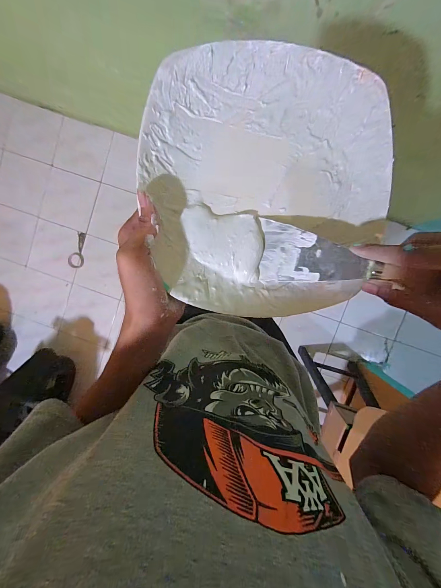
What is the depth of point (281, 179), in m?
0.23
